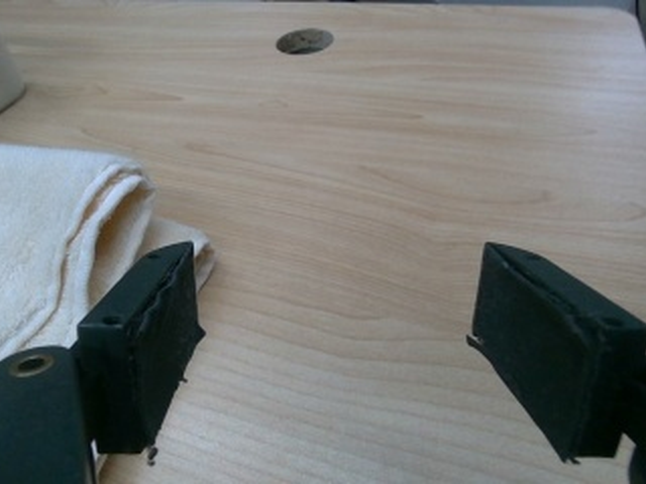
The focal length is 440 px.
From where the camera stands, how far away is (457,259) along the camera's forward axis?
0.203 metres

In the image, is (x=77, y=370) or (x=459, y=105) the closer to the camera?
(x=77, y=370)

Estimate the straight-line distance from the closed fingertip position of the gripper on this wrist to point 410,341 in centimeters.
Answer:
7.8

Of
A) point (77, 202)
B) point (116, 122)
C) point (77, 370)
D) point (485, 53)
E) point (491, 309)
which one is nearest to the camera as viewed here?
point (77, 370)

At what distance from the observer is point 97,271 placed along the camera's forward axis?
0.522ft

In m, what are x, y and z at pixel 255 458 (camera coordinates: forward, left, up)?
(0.150, 0.024, -0.075)

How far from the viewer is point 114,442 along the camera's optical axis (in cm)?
6.9

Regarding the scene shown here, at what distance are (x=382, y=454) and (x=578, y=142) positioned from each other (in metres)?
0.206

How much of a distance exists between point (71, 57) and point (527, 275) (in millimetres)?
444

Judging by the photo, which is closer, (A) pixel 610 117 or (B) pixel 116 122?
(A) pixel 610 117

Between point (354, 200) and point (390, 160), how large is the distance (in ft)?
0.128

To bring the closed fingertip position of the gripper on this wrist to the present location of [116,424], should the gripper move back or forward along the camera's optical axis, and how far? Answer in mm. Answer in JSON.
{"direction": "back", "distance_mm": 45}

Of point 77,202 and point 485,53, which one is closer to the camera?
point 77,202

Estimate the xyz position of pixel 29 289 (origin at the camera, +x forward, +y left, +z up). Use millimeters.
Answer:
(156, 109, -18)

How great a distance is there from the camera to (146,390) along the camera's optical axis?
7.0 centimetres

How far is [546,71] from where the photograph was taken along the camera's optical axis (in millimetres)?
306

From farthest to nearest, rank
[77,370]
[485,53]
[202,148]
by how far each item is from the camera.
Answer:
1. [485,53]
2. [202,148]
3. [77,370]

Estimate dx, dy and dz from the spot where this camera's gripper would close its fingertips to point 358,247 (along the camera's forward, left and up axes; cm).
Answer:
(9.9, -1.4, 0.6)

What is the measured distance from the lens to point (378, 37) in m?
0.363

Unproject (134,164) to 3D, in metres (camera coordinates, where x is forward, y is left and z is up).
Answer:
(0.174, 0.077, 0.032)

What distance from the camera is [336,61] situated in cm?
34.1

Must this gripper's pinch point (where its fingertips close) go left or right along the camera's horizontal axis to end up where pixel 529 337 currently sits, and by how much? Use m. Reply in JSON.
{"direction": "right", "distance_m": 0.036}

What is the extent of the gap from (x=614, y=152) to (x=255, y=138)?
20.5 cm

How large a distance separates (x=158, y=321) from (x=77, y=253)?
99 millimetres

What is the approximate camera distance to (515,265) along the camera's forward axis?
8.9 centimetres

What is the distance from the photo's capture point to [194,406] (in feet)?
0.536

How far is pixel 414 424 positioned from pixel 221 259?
115 mm
